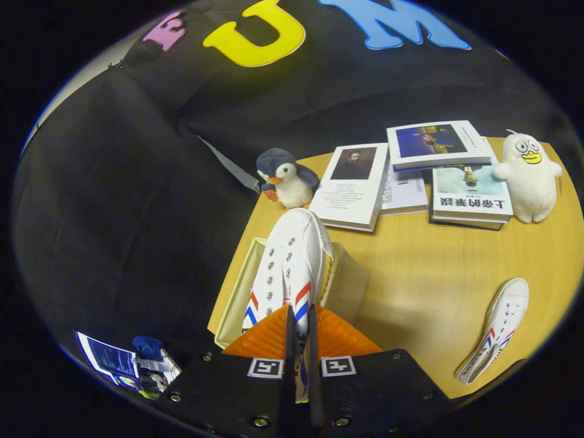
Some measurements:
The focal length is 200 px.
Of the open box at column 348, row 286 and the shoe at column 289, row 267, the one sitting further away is the open box.
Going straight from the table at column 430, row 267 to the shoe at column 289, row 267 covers 12.7 inches.
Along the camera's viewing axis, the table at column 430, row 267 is 12.3 inches out.
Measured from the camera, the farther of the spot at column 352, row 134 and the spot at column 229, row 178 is the spot at column 229, row 178.
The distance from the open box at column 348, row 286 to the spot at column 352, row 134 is 24.8 inches.
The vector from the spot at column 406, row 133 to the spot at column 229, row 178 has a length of 37.8 inches.
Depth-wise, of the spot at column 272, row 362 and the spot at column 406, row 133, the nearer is the spot at column 272, row 362.
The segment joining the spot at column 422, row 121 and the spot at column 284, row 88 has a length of 19.1 inches.
